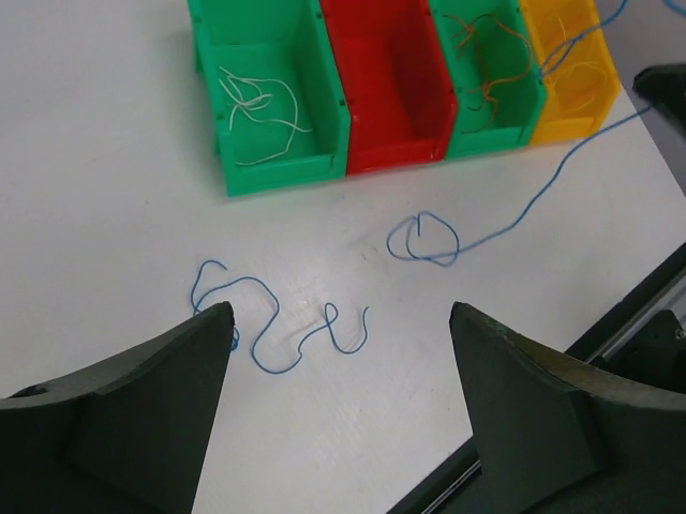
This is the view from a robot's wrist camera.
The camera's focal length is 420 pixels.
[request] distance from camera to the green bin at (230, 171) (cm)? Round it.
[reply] around 38 centimetres
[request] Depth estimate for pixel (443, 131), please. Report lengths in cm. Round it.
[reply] around 45 centimetres
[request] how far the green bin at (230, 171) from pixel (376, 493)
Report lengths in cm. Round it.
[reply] around 35 centimetres
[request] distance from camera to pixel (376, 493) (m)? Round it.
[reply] around 0.43 metres
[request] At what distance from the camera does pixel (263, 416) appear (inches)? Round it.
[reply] around 16 inches
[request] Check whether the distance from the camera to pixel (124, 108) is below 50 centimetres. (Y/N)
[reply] Y
